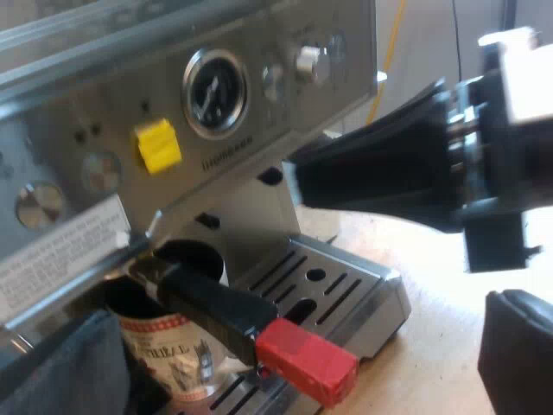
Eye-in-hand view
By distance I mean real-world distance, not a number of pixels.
* **d(the spot at pixel x=441, y=284, the spot at pixel x=522, y=93):** 37 centimeters
* **Distance (the spot at pixel x=255, y=135, the spot at pixel x=207, y=19):** 7 centimeters
* **the spot at pixel x=255, y=135 distance to camera:** 30 centimeters
* **the spot at pixel x=268, y=85 vs the spot at pixel x=522, y=93 nearer:** the spot at pixel x=522, y=93
* **the spot at pixel x=38, y=217 depth estimate:** 21 centimeters
* **depth reading for the spot at pixel x=284, y=103:** 31 centimeters
* **the spot at pixel x=441, y=284 range from camera:** 53 centimeters
* **camera range to the spot at pixel x=207, y=19:** 25 centimeters
